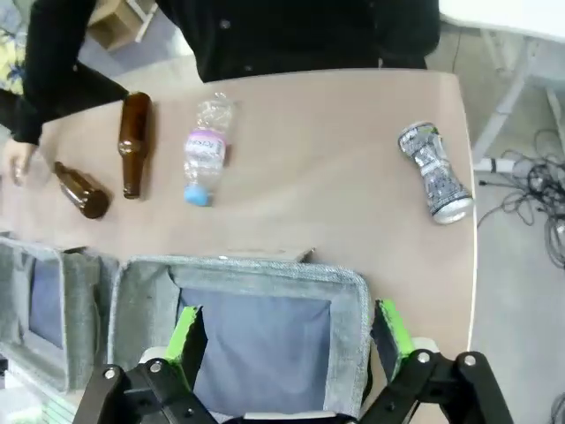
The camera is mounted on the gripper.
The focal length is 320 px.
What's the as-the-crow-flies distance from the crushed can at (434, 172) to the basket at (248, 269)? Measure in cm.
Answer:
22.6
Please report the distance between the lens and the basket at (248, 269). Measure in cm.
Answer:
31.4
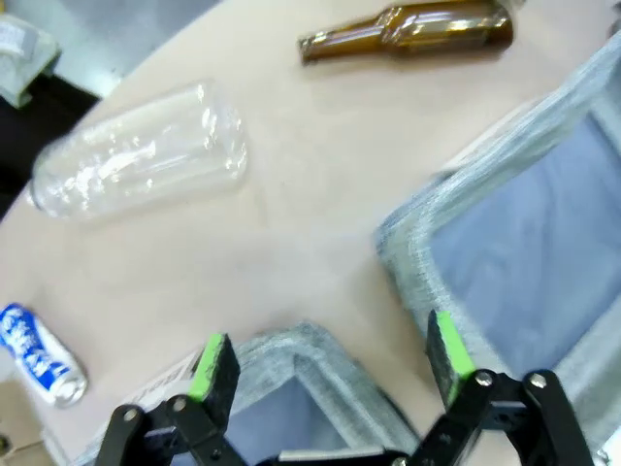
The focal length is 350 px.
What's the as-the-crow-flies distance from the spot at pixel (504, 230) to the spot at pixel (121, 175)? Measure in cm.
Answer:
35.5
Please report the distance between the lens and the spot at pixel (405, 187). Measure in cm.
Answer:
27.6
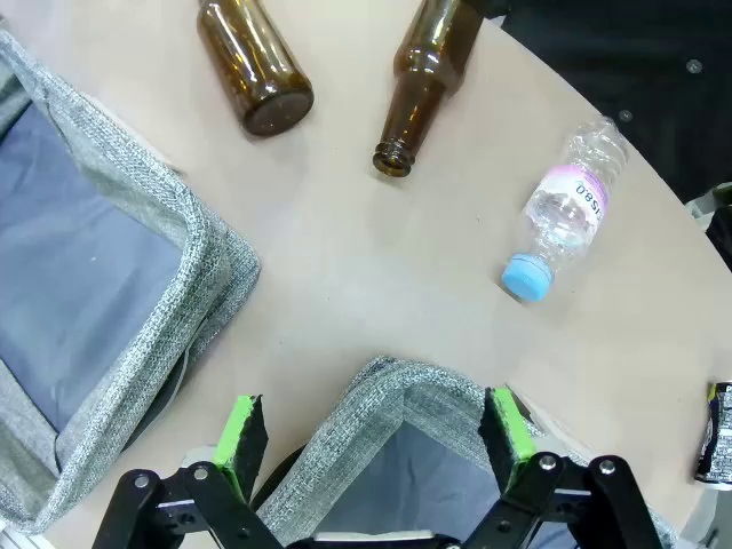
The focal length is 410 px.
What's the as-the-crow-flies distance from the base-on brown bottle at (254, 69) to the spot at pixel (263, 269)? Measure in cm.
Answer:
13.3
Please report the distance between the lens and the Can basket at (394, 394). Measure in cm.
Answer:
18.2
